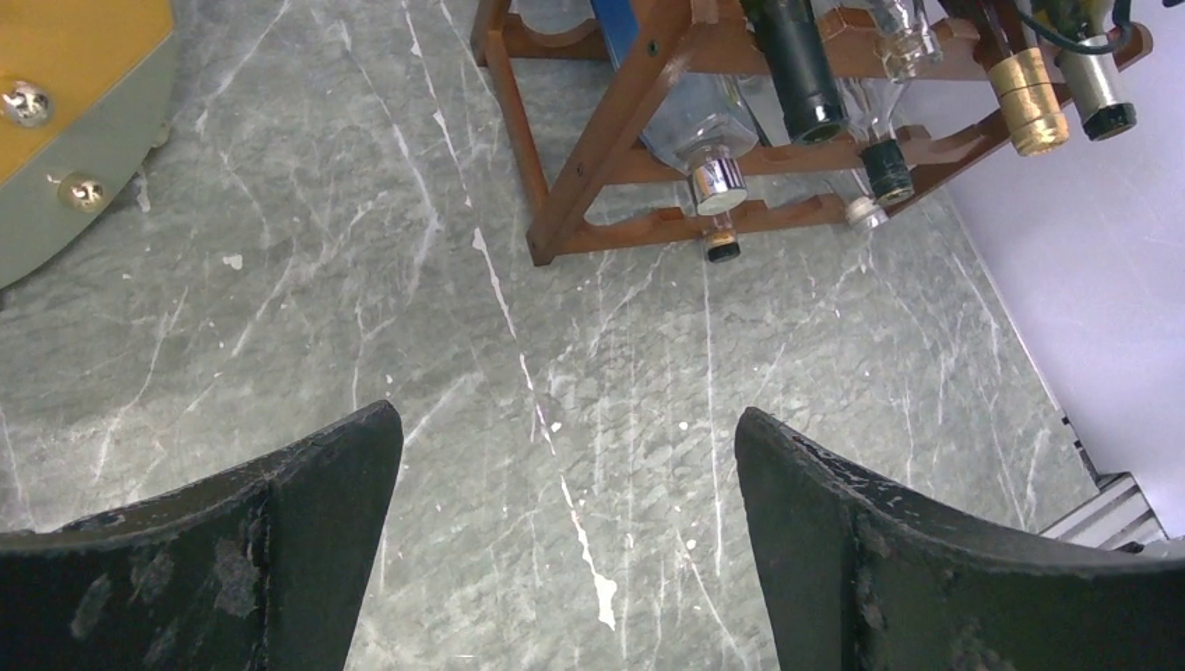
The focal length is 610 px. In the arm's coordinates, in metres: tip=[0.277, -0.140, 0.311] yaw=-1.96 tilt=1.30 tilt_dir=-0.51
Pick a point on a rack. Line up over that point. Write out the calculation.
Rack: at (693, 34)
Going straight down, the gripper lands at: (417, 519)
Error right in the picture ~ 0.074 m
Error up in the picture ~ 0.201 m
Picture right, in the arm's axes = (cos(yaw), sin(yaw)) = (cos(-1.96), sin(-1.96)) = (-0.379, -0.925)
Picture up, in the arm's axes = (-sin(yaw), cos(yaw)) = (0.925, -0.379)
Move = error right * picture right + error up * picture up = 0.074 * (-0.379, -0.925) + 0.201 * (0.925, -0.379) = (0.158, -0.145) m
New position = tip + move = (0.277, -0.140) + (0.158, -0.145) = (0.435, -0.285) m
Distance to move = sqrt(0.158**2 + (-0.145)**2) = 0.214 m
Already lined up (within 0.02 m)? 0.214 >= 0.02, so no
